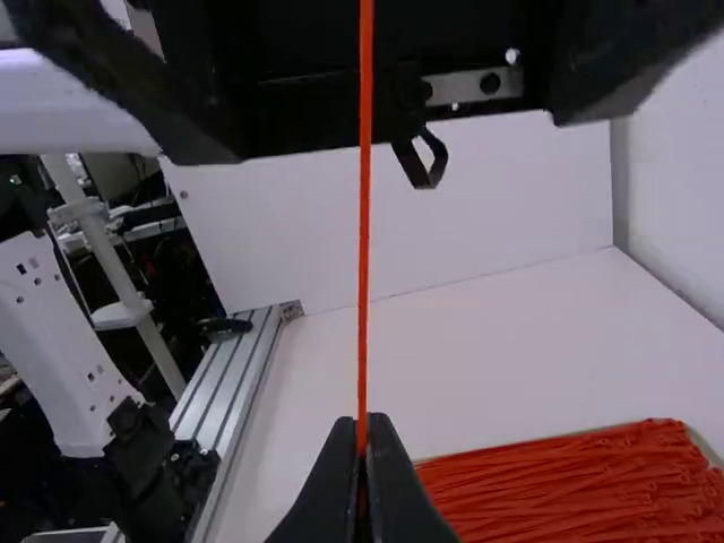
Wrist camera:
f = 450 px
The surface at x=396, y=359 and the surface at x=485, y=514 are 297mm apart.
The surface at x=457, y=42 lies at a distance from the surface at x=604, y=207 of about 805mm.
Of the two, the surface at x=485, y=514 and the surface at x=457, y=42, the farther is the surface at x=485, y=514.
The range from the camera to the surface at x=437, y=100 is 127mm.
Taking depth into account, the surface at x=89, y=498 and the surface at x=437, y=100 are 460mm apart.
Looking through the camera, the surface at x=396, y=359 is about 706mm away.
